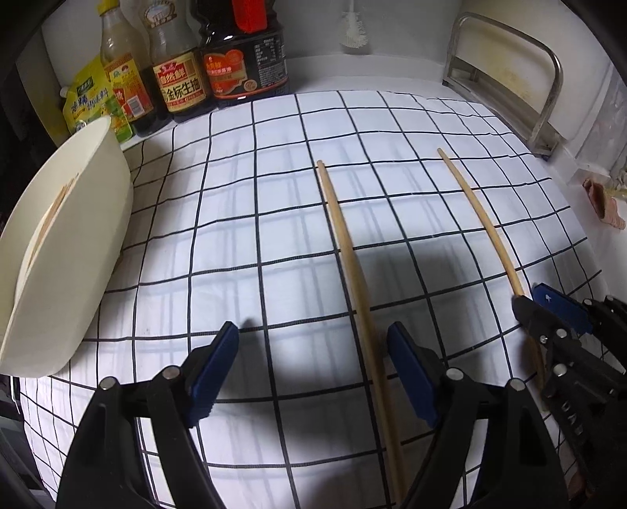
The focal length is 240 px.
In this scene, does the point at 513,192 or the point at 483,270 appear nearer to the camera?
the point at 483,270

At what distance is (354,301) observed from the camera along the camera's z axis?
0.130 metres

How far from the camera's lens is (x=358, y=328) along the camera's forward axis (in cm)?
12.3

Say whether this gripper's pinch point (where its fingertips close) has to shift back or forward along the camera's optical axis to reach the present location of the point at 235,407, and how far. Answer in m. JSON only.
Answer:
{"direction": "back", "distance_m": 0.025}

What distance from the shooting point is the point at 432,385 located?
0.066 m

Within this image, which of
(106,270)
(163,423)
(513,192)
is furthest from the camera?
(513,192)

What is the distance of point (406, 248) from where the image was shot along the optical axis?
145 mm

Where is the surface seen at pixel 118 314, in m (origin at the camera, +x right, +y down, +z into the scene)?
(-0.141, 0.037, 0.130)

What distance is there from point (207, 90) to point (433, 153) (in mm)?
280

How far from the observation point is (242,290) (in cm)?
13.6

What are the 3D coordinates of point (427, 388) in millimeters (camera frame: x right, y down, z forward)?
(39, 43, 68)

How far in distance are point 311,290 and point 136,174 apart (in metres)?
0.238

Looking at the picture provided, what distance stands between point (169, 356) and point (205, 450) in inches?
2.34

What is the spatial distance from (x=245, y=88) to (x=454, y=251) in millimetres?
265

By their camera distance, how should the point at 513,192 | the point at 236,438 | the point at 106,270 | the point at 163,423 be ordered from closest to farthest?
the point at 163,423 < the point at 236,438 < the point at 106,270 < the point at 513,192

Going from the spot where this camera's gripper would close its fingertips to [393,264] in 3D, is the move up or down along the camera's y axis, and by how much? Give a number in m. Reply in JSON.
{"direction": "up", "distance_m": 0.034}

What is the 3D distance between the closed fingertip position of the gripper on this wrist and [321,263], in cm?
3.7

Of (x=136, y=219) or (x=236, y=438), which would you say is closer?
(x=236, y=438)

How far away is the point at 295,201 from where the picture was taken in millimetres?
166

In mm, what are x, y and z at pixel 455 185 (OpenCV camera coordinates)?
(120, -66, 170)

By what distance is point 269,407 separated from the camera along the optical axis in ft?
0.347

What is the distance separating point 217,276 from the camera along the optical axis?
141mm

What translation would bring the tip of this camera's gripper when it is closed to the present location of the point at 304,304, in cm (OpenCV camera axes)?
(-0.4, -1.2, 0.1)

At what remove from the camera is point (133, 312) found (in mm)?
131

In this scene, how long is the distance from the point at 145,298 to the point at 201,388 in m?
0.103

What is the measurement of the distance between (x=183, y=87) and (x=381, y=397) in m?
0.357

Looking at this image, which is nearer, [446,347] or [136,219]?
[446,347]
